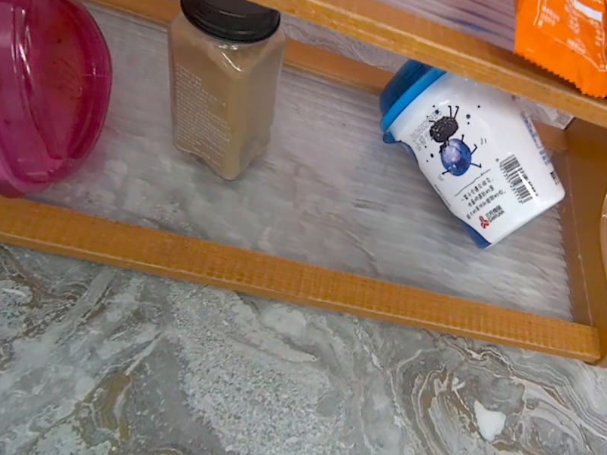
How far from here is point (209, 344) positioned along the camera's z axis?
0.909 feet

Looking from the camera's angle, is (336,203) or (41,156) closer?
(41,156)

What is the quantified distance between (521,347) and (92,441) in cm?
22.2

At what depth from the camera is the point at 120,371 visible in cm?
26.5

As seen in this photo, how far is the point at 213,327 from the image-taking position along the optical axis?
11.09 inches

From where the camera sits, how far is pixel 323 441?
262mm

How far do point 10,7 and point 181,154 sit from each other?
0.364ft

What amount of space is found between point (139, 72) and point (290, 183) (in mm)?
115

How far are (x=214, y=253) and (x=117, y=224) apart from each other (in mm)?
48

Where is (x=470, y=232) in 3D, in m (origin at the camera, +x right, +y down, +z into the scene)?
(0.105, 0.003, 0.305)

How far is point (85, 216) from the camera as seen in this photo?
285 mm

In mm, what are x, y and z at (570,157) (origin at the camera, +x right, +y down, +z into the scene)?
(215, -54, 374)

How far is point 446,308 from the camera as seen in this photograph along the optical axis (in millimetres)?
289

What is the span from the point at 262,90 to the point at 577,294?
0.798 feet

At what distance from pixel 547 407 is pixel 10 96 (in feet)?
1.023

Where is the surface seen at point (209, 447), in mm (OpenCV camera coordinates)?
(-40, 95, 254)

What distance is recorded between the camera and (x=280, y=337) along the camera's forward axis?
285 mm

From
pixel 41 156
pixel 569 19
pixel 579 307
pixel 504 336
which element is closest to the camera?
pixel 569 19

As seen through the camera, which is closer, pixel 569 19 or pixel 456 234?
pixel 569 19

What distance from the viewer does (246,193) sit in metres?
0.325

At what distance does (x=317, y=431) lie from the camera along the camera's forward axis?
26.4cm

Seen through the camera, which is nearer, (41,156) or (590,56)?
(590,56)

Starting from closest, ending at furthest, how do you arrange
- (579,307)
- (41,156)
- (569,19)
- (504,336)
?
(569,19) → (41,156) → (504,336) → (579,307)
